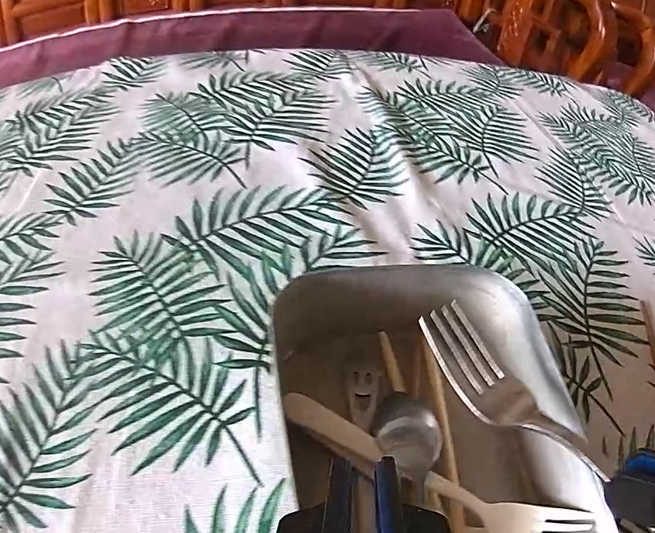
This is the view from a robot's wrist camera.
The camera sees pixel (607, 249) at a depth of 33.8 cm.
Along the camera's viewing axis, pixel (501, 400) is 16.2 cm out.
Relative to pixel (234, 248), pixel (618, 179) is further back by 12.8 cm.
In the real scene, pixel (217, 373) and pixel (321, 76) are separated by 36.0 cm, point to point.
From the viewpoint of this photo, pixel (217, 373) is 23.3 cm away.
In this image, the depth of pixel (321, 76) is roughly 48.2 cm.
